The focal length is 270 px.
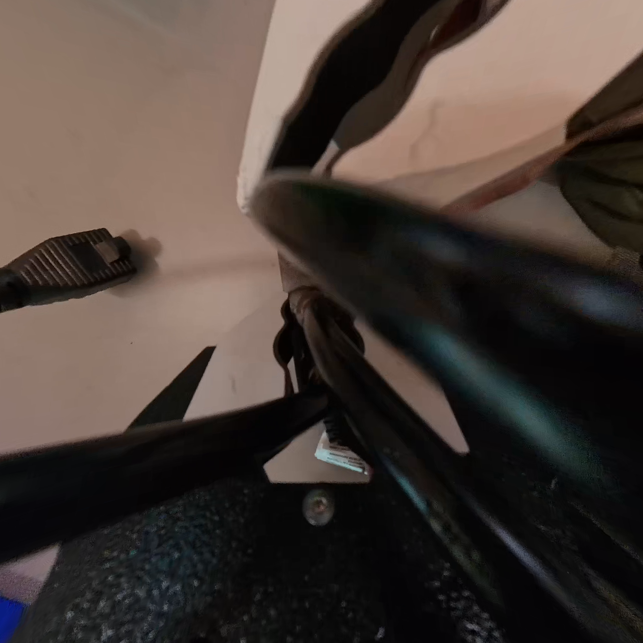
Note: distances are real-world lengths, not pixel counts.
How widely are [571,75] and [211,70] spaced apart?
0.572 feet

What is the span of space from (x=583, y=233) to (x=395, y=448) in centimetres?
19.7

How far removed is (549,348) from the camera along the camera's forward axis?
0.108 feet

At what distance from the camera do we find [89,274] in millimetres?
133

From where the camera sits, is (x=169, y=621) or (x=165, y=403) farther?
(x=165, y=403)

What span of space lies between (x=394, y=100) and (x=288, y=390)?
0.296ft

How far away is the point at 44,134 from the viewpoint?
150 mm

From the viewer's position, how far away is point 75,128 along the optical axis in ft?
0.492

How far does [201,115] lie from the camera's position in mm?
151

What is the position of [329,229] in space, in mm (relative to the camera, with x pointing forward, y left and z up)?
(48, -1, 16)

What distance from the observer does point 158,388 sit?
178 millimetres

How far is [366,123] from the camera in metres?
0.086

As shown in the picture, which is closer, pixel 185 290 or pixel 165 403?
pixel 165 403

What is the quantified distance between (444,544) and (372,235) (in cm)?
5.2

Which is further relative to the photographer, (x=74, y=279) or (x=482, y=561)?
(x=74, y=279)

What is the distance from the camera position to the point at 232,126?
15.2cm

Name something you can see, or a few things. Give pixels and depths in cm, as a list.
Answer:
- connector (76, 264): 12.9 cm

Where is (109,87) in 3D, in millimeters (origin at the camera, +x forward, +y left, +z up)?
(147, 115, 127)
